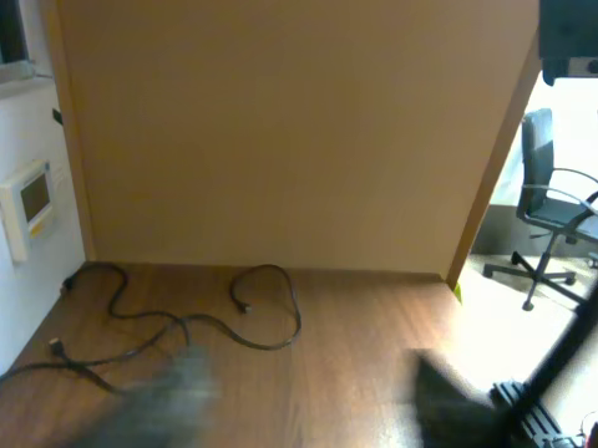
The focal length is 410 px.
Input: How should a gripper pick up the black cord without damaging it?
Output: Grip it gently near a connector end and lift slowly, so it doesn't snag or bend sharply.
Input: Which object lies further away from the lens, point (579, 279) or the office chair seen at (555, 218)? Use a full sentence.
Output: Of point (579, 279) and the office chair seen at (555, 218), the more remote from the camera is point (579, 279).
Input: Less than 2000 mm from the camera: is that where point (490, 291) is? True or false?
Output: False
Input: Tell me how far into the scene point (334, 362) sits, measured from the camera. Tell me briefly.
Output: Point (334, 362) has a depth from the camera of 682 mm.
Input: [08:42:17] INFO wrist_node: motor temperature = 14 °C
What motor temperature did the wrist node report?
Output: The wrist node reported a motor temperature of 14 °C.
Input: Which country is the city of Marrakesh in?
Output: Morocco
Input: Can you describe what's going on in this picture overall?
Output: A wooden surface is backed by a large plain brown board, with a white wall carrying a small device on the left. To the right, past the board's edge, there is a brighter area with a chair on a pale floor. Some blurry shapes show up close at the bottom of the view.
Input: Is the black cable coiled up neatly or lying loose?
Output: It is lying loose in winding curves across the wooden surface.
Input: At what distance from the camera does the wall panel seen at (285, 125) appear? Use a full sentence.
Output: The z-distance from the camera to the wall panel seen at (285, 125) is 786 mm.
